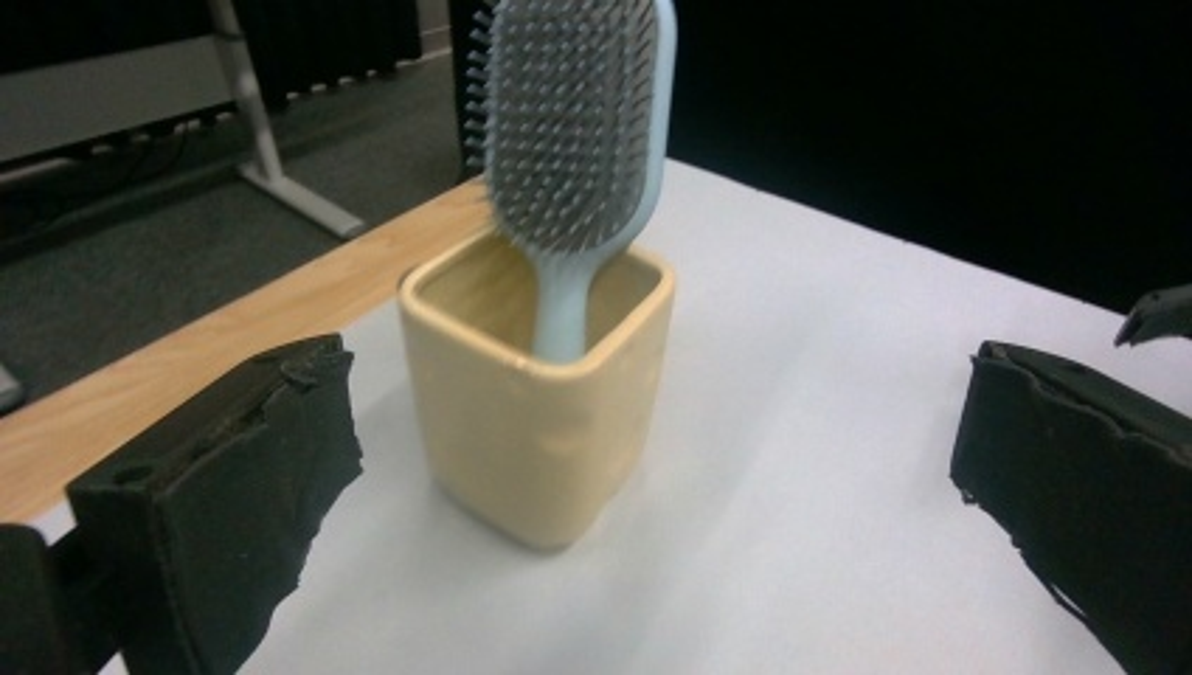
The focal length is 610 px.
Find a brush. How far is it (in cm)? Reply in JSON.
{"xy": [577, 127], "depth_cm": 22.1}
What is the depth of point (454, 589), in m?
0.249
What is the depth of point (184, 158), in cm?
179.7
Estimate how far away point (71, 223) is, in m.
1.527
